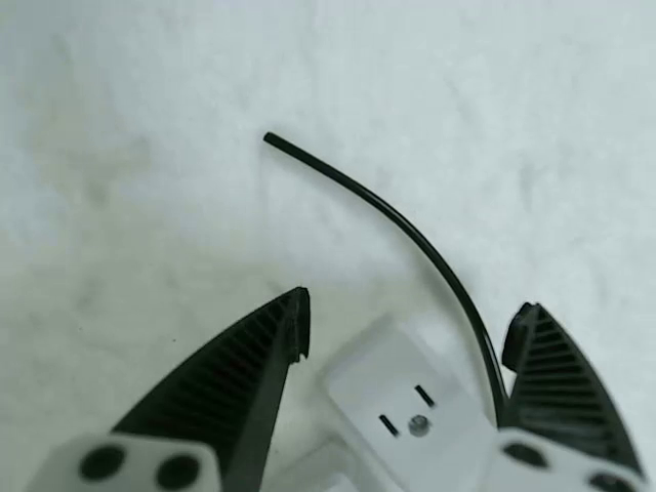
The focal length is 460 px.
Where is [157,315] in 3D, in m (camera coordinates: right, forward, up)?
(-0.058, 0.149, -0.022)

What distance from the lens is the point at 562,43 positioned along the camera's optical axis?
5.52 inches

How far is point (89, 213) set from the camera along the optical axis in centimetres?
15.0

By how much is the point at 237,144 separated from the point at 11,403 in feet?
0.37

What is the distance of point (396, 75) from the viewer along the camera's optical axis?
143mm

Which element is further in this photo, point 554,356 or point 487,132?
point 487,132

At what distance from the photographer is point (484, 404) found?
0.14 m

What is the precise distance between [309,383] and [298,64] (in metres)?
0.10

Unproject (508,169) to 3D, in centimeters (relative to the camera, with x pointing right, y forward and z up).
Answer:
(5.3, 14.2, 2.4)

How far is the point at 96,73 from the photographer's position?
0.15 m

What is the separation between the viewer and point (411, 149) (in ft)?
0.47

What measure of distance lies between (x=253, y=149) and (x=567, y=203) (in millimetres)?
98

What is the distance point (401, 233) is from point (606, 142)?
6.7cm

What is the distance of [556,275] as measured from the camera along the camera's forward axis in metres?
0.14

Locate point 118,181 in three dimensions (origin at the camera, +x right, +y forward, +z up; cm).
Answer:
(-7.0, 14.9, 2.1)

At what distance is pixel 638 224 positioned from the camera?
0.14 meters

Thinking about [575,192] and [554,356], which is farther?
[575,192]

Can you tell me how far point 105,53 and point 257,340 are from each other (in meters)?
0.11

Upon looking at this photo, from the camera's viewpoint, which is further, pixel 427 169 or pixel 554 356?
pixel 427 169

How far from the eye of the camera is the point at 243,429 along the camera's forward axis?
82mm

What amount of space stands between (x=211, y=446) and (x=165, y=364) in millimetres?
80
